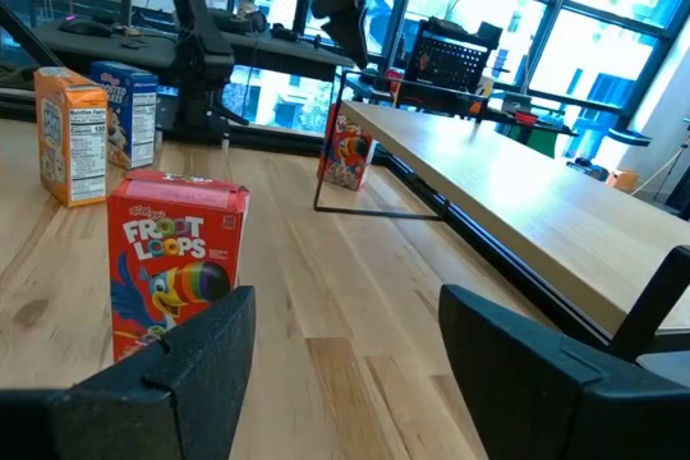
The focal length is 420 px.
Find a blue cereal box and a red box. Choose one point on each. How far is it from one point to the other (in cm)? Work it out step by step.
Blue cereal box: pixel (130, 83), depth: about 50.0 cm
Red box: pixel (175, 215), depth: about 22.7 cm
Offset in the image plane: about 22.4 cm
Depth offset = 50.0 - 22.7 = 27.3 cm
Total distance = sqrt(offset in the image plane^2 + depth offset^2) = sqrt(22.4^2 + 27.3^2) = 35.3 cm
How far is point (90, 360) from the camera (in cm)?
26.9
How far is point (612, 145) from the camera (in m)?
4.176
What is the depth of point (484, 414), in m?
0.083
